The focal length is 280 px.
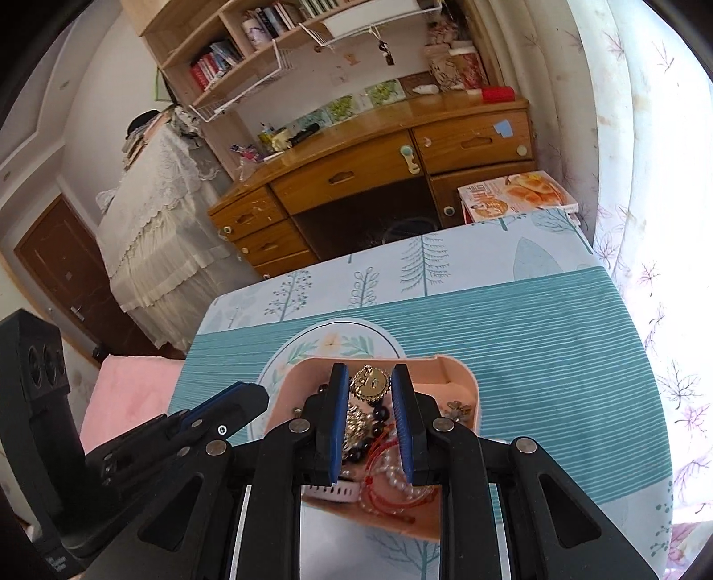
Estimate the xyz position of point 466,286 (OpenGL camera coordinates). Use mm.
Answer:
(107, 22, -285)

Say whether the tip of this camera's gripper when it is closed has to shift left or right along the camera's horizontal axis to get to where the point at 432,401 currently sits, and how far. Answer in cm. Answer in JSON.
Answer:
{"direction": "right", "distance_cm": 2.2}

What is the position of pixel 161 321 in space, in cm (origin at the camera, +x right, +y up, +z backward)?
(-139.7, -10.3, -146.5)

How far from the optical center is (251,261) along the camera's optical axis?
3.695 ft

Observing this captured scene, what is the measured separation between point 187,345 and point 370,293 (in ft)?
5.953

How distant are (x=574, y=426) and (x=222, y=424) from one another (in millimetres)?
240

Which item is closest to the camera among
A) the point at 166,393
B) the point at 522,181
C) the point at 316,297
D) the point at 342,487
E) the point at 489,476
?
the point at 489,476

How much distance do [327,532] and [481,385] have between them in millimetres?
188

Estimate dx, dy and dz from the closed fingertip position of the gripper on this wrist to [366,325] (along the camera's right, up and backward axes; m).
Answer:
(-0.003, 0.015, -0.180)

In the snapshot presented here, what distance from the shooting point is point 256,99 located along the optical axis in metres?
0.974

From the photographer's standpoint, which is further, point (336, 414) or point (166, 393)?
point (166, 393)

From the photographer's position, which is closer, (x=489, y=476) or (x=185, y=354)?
(x=489, y=476)

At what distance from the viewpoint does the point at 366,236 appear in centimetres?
117.5

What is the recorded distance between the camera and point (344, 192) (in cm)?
80.7

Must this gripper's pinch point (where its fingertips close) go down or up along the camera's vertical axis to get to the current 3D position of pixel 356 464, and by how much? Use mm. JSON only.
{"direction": "down", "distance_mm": 97}

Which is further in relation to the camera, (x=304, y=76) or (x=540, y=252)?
(x=304, y=76)

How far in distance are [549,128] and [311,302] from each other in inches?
30.37

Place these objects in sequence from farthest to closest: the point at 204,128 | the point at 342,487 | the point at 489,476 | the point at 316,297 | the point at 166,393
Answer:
1. the point at 204,128
2. the point at 166,393
3. the point at 316,297
4. the point at 342,487
5. the point at 489,476

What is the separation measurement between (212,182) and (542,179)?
1.261 m

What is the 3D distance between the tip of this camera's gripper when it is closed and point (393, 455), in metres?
0.110

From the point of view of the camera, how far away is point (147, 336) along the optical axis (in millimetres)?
1820

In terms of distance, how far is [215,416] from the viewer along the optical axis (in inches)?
4.38

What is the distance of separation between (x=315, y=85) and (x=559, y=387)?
1365mm

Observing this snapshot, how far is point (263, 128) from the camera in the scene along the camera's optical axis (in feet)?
3.507

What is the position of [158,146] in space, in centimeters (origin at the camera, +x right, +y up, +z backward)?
(-94.5, 71.9, -79.4)

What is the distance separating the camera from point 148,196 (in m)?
0.941

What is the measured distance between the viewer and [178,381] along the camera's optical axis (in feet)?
1.323
